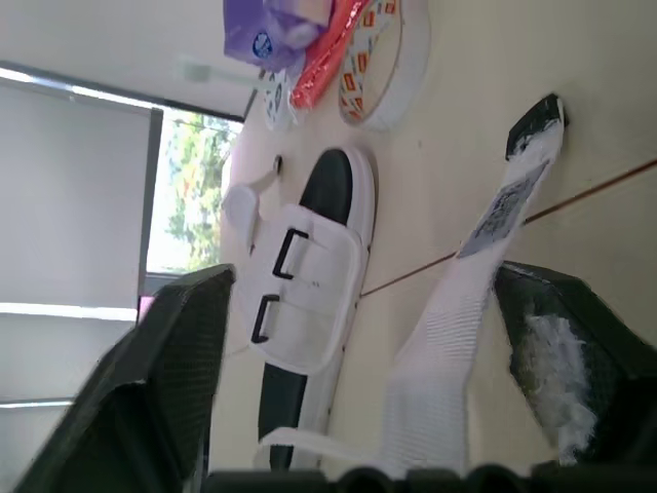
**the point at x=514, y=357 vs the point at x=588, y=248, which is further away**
the point at x=588, y=248

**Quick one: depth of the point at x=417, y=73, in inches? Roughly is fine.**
9 in

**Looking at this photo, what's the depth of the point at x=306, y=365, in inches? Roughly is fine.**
11 in

